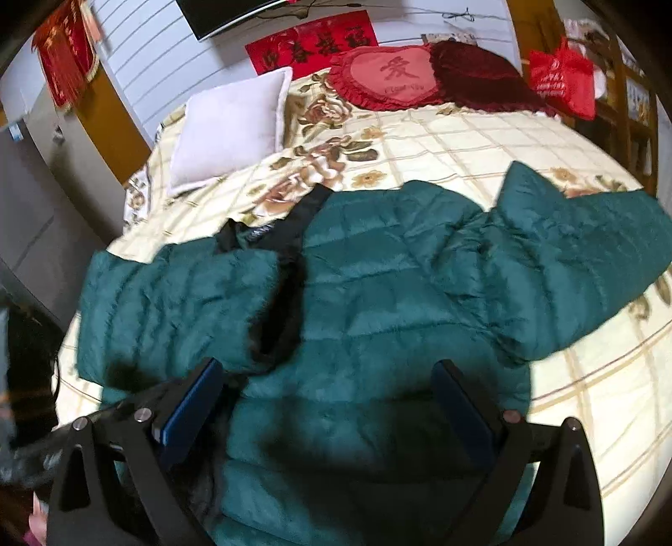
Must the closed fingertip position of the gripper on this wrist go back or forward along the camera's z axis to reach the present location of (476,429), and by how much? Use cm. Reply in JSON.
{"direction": "back", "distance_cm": 6.5}

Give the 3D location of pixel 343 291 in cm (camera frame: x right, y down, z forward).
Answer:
(1.5, 0.3, 21.0)

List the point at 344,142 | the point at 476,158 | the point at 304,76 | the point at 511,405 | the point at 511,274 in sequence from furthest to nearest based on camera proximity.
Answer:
1. the point at 304,76
2. the point at 344,142
3. the point at 476,158
4. the point at 511,274
5. the point at 511,405

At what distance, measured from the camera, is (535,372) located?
131 mm

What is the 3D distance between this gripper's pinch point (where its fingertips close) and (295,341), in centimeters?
6.9

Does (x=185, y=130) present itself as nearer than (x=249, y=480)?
No

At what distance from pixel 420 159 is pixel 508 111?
1.809ft

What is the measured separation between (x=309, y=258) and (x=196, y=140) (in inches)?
26.36

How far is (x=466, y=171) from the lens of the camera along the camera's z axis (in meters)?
0.303

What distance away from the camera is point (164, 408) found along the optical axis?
0.221 feet

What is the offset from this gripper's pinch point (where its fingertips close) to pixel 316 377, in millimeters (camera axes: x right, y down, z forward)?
(-7, 25, 39)

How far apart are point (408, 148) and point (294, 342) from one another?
39.4 centimetres

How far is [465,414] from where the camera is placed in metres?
0.074

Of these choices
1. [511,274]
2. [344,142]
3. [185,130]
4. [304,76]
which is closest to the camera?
[511,274]

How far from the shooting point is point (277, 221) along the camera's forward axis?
0.313 meters

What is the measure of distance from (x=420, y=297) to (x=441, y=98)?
85.1 cm

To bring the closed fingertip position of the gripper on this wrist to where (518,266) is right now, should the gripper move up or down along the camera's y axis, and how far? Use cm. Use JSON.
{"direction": "up", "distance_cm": 5.0}

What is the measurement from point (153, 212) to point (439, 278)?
0.888 metres

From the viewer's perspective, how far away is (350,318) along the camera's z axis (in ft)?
0.626

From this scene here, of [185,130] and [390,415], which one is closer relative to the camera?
[390,415]

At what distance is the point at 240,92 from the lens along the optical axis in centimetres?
58.8

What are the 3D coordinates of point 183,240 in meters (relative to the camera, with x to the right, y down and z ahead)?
(-0.281, -0.094, 0.455)

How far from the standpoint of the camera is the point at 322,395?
0.158 m

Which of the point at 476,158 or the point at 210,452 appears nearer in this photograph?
the point at 210,452

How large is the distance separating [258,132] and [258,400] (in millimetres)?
684

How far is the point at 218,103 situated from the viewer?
0.593m

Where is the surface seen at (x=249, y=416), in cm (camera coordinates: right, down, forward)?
(-5.3, 9.1, 16.0)
